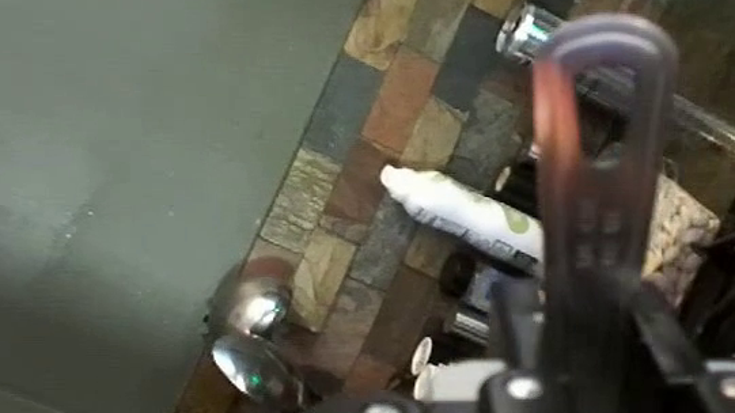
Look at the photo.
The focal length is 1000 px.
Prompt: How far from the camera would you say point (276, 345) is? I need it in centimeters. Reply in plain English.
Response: That's 95.8 cm.

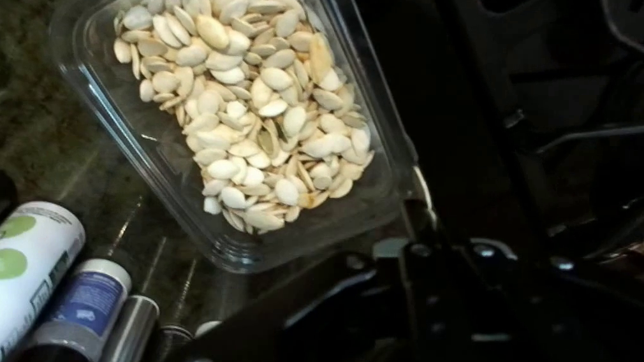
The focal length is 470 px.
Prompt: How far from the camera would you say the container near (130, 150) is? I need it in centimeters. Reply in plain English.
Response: That's 27.6 cm.

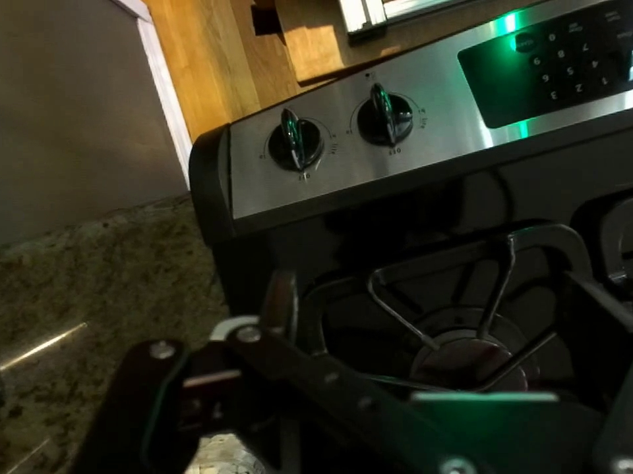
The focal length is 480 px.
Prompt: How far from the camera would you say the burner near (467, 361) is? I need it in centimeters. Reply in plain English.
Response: That's 34.9 cm.

